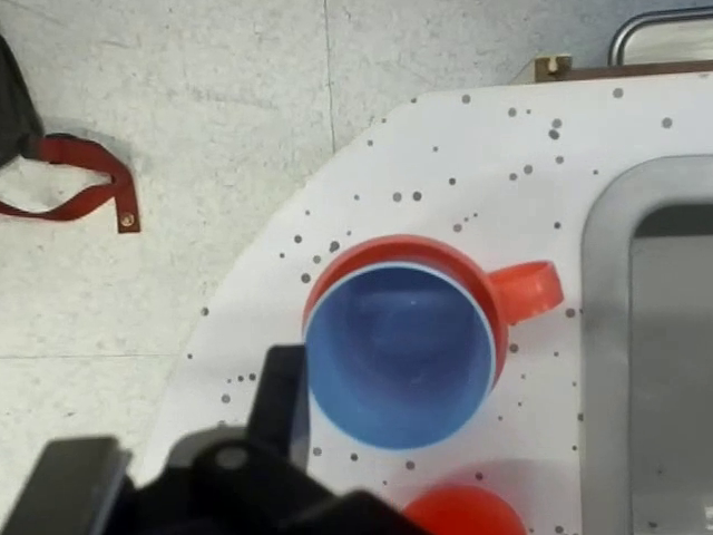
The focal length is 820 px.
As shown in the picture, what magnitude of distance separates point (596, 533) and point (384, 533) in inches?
7.77

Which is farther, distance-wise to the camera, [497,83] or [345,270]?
[497,83]

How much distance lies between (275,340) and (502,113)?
0.10 meters

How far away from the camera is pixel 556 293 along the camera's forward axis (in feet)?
0.77

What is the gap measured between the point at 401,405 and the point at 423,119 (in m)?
0.10

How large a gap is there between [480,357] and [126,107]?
720mm

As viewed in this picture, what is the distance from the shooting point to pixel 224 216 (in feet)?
2.80

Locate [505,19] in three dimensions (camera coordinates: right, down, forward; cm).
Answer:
(14.3, -23.8, 78.1)

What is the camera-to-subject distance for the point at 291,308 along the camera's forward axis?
27.3 centimetres

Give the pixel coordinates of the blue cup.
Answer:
(399, 357)

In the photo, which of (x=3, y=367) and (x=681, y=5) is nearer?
(x=681, y=5)

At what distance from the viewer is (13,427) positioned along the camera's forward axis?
0.93m

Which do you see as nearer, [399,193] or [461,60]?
[399,193]

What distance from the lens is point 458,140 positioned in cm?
25.6

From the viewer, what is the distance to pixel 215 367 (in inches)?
11.07

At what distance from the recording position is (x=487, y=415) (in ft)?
0.87

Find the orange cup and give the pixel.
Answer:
(527, 291)

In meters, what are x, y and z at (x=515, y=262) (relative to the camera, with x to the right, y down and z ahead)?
(0.051, -0.002, 0.259)

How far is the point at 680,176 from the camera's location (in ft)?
0.80
